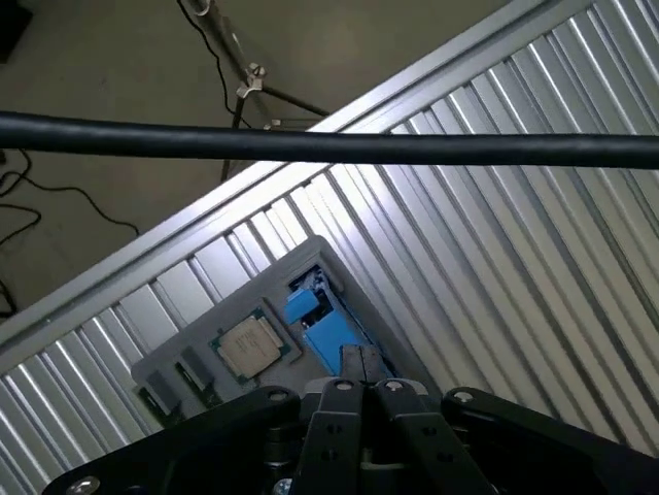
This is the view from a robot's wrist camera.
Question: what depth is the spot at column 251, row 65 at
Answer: 0.812 m.

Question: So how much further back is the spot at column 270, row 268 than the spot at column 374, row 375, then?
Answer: 0.215 m.

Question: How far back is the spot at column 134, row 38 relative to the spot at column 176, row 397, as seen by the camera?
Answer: 0.892 m.

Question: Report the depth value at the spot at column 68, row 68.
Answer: 1.240 m.

